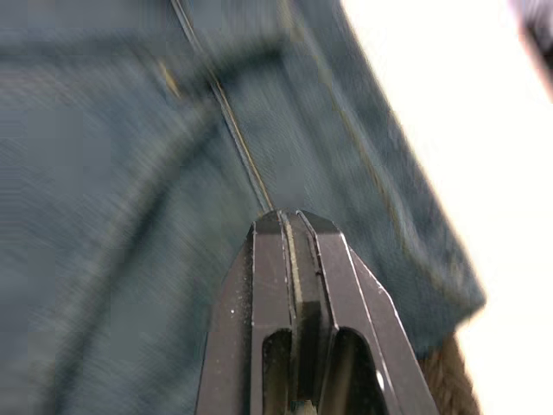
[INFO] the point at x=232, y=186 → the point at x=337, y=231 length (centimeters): 4.0
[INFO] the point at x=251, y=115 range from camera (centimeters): 10.7
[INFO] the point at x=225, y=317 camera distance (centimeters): 5.9
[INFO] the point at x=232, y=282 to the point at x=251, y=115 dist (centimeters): 6.0
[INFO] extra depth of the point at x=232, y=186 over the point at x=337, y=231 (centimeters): 2.8
